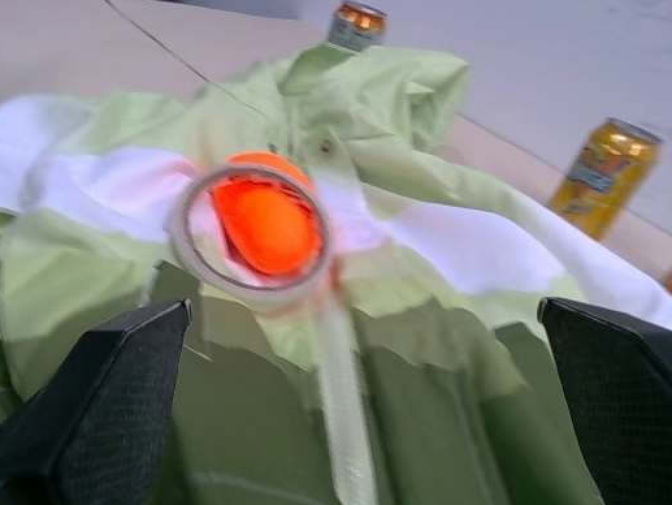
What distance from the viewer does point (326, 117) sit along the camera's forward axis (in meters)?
0.403

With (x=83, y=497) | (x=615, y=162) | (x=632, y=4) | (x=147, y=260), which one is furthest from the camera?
(x=632, y=4)

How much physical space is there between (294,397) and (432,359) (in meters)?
0.067

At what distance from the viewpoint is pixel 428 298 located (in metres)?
0.244

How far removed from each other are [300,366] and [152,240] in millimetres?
90

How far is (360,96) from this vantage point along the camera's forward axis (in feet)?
1.429

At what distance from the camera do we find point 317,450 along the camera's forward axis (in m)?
0.154

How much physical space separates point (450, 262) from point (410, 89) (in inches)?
8.20

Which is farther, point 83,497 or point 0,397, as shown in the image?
point 0,397

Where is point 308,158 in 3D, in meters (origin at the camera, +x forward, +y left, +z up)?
(0.389, 0.021, 0.071)

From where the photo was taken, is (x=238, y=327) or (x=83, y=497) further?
(x=238, y=327)

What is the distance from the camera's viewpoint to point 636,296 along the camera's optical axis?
0.940 ft

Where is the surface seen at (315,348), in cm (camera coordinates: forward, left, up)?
(21.2, 0.9, -4.0)

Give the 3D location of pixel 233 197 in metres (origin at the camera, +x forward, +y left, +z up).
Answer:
(0.253, 0.051, 0.027)

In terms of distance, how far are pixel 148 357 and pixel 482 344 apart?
167 millimetres

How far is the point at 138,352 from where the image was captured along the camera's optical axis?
0.255ft

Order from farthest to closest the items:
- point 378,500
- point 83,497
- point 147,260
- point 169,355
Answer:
1. point 147,260
2. point 378,500
3. point 169,355
4. point 83,497

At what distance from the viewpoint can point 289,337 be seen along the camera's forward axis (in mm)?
216

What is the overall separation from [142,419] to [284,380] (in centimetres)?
9.9

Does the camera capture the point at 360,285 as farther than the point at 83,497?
Yes

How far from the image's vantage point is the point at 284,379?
0.574ft

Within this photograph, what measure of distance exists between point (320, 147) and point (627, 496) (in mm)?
343

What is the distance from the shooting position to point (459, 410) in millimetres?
188
